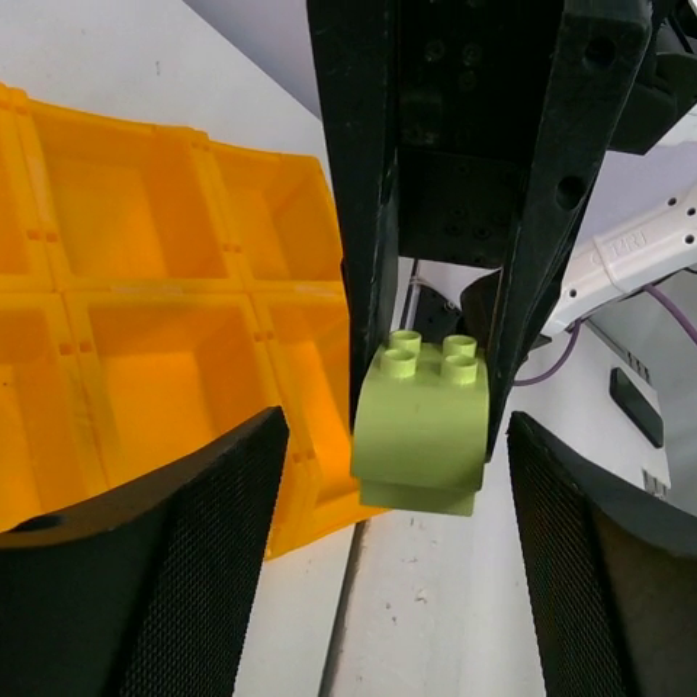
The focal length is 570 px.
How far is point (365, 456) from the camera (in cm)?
13.9
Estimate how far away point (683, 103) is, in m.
0.269
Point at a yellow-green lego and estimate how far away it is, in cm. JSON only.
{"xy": [423, 410], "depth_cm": 14.0}
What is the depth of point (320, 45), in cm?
13.4
